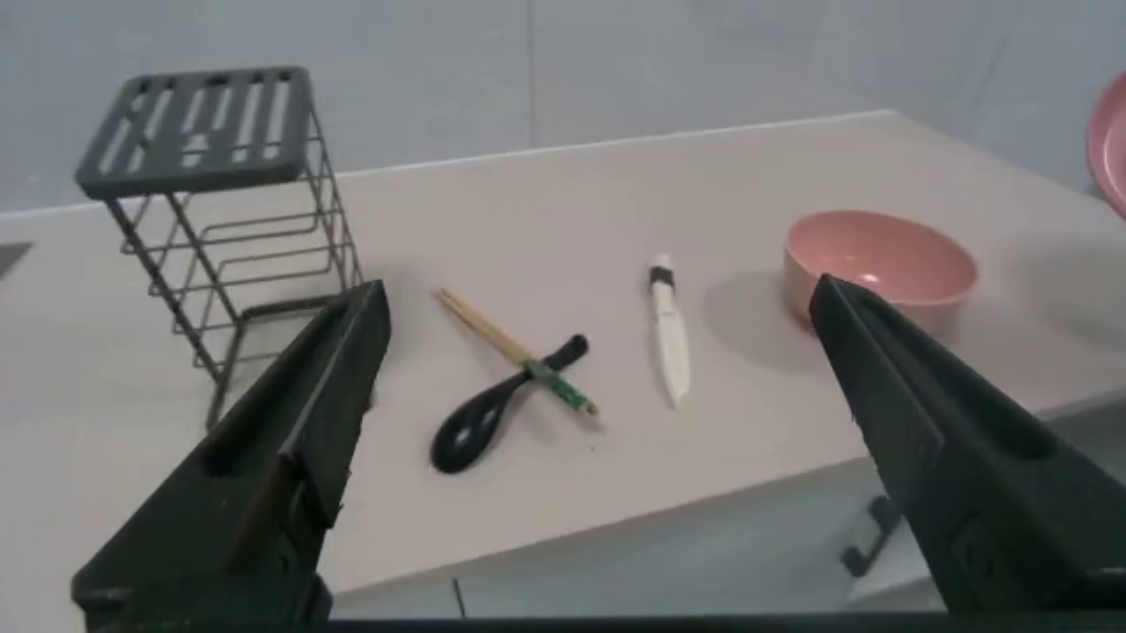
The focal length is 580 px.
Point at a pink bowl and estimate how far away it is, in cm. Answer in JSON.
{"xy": [873, 248], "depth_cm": 53.5}
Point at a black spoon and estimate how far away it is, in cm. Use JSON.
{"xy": [467, 431], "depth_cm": 38.1}
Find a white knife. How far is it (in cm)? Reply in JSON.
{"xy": [662, 283], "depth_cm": 54.4}
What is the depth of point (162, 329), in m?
0.504
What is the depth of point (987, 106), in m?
1.039
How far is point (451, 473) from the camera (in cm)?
38.2
